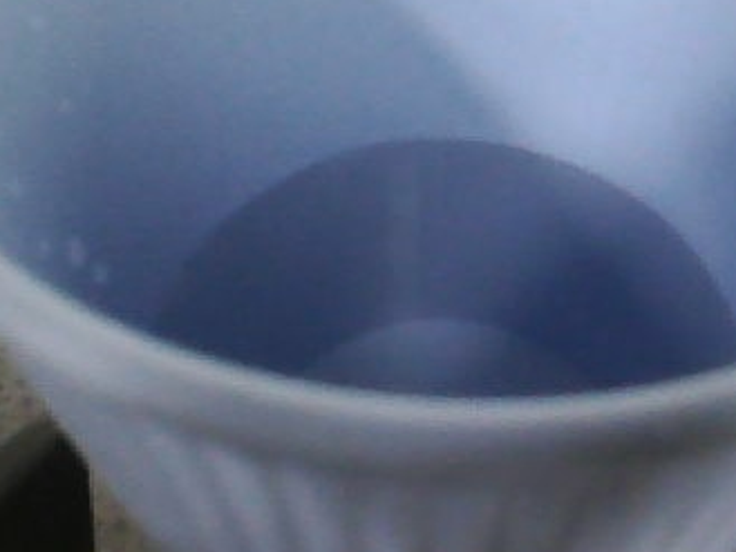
Prompt: depth check: pixel 92,202 vs pixel 99,506, which is farther
A. pixel 99,506
B. pixel 92,202
Response: A

Prompt: Find the depth of pixel 479,90.
A. 7.6 centimeters
B. 21.0 centimeters
C. 12.6 centimeters
D. 4.6 centimeters
Response: C

Prompt: the depth at pixel 5,401?
A. 17.7 centimeters
B. 32.1 centimeters
Response: A

Prompt: Looking at this photo, what's the depth of pixel 699,255?
A. 12.3 centimeters
B. 6.0 centimeters
Response: A

